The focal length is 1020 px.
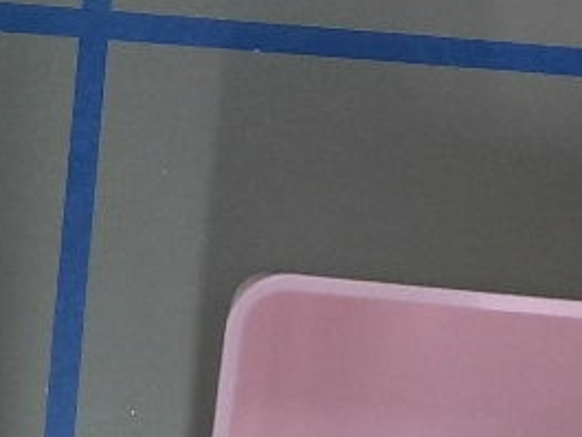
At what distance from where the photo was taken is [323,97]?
1.155 feet

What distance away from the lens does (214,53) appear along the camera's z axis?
34.7cm

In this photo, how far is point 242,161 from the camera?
1.147 feet

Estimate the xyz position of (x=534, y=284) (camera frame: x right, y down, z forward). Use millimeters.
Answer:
(83, 22, 364)

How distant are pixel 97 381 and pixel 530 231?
0.516 feet

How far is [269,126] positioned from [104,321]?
0.09 metres

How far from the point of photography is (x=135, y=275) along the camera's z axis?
347 mm

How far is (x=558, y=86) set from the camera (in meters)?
0.36

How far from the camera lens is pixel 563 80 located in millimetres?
362

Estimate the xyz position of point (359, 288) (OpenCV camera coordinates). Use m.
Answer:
(0.016, 0.017, 0.253)

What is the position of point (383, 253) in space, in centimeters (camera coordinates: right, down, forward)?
(3.1, 1.2, 35.7)

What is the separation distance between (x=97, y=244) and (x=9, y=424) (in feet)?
0.22

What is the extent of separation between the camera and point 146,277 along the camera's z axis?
0.35 m

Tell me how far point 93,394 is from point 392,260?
11.1 cm

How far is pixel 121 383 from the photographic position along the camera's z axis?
1.142 ft

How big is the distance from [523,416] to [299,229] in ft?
0.32

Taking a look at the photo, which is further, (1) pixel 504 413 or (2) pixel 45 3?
(1) pixel 504 413

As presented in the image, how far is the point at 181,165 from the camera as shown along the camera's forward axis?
347mm

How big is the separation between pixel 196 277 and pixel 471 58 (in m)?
0.12
